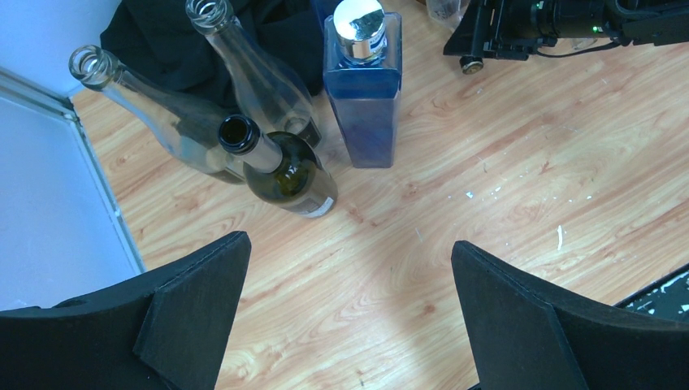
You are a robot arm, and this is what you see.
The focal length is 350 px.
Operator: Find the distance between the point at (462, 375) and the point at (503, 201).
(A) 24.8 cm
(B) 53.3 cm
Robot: A
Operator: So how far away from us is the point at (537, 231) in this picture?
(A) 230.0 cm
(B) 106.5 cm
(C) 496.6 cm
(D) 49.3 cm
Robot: D
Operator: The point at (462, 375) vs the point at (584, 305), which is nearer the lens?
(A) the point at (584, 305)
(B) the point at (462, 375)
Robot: A
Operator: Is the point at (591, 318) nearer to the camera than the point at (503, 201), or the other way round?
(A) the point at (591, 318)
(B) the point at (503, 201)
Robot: A
